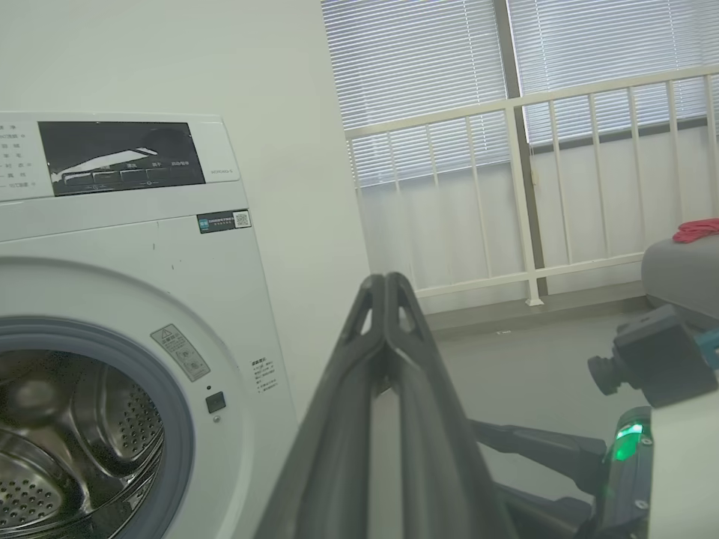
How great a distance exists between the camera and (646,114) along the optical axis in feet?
4.726

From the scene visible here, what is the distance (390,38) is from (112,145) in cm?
148.3

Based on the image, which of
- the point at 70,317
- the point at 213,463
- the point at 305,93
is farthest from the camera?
the point at 305,93

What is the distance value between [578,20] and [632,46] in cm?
25.9

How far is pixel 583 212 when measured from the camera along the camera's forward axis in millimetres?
1620

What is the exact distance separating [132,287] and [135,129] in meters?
0.187

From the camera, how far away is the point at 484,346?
150.3cm

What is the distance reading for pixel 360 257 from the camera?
1.319 m

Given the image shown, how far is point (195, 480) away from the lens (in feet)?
1.654

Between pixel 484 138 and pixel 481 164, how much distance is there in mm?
118

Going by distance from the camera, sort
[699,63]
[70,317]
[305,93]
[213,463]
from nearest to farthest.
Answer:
[70,317] < [213,463] < [305,93] < [699,63]

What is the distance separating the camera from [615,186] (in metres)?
1.559

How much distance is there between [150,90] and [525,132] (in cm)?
142.5

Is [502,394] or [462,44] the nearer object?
[502,394]

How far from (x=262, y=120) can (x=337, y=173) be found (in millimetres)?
290

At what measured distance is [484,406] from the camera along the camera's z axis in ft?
3.719

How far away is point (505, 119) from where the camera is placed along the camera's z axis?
61.81 inches

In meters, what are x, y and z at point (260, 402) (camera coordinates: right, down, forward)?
(-0.138, 0.185, 0.533)

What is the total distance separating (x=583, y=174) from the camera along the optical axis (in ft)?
5.168

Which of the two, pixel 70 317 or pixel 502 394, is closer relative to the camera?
pixel 70 317

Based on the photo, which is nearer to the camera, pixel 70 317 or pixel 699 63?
pixel 70 317

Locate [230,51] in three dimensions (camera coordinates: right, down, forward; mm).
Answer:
(-350, -591, 1007)

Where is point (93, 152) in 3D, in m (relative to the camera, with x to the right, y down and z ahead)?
(-0.294, -0.130, 0.427)
